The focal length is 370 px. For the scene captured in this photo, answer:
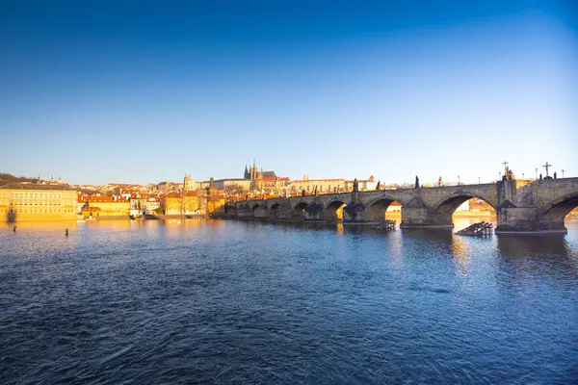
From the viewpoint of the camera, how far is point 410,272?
2447 centimetres

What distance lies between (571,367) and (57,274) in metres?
27.6

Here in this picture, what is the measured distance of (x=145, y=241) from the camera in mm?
48875

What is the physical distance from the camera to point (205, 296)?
1870 centimetres

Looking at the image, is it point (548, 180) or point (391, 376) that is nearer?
point (391, 376)

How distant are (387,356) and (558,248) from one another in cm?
3234

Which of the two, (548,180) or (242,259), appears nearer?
(242,259)

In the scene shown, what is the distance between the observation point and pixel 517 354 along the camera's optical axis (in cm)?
1158

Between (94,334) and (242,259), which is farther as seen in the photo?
(242,259)

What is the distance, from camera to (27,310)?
16297 millimetres

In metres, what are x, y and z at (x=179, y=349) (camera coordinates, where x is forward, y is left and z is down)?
(12.04, 3.60, 5.18)

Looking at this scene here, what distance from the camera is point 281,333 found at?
530 inches

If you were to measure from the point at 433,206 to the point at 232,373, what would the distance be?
5356 cm

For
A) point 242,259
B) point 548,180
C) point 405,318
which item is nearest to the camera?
point 405,318

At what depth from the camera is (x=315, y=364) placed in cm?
1104

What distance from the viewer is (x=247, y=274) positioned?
965 inches

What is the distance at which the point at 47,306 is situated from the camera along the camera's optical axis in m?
16.9

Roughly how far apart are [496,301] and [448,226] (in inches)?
1832

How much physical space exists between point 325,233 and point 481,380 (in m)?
48.9

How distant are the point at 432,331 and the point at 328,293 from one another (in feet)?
21.6

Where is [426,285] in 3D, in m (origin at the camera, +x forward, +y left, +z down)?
(20.81, -7.81, 5.29)

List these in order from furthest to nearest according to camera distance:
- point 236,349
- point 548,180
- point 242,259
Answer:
1. point 548,180
2. point 242,259
3. point 236,349

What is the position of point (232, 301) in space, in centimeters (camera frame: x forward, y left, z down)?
(1772, 273, 530)
